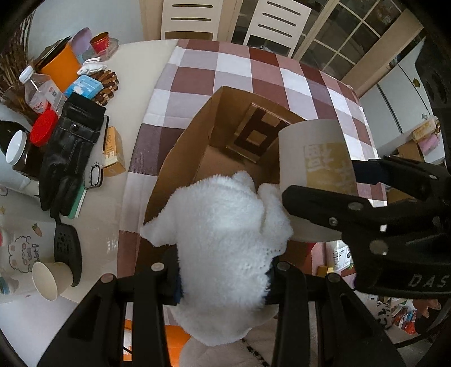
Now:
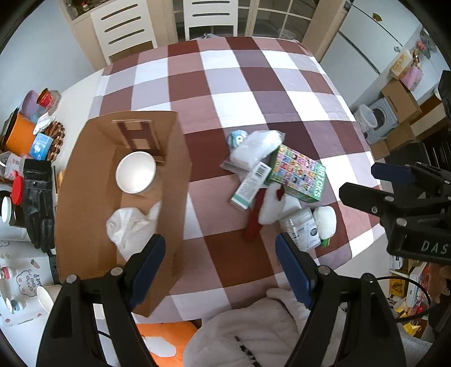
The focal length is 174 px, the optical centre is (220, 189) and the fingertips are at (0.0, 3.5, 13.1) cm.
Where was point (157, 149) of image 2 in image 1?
[265, 149]
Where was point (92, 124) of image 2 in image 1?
[221, 93]
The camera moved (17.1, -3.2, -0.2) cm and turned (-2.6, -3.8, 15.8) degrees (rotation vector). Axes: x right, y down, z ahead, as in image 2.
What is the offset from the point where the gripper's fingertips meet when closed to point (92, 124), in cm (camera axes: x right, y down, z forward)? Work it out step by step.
In image 1: (221, 93)
Lens distortion: too large to triangulate
Depth ~ 19.1 cm
Right of the camera ~ -18.9 cm
Down from the camera ~ -9.6 cm
Offset = (right, down, depth) - fingertips = (-18.9, -9.6, 19.1) - (0.0, 3.5, 13.1) = (-18.9, -13.1, 6.0) cm
Is that point where the fingertips would close? no
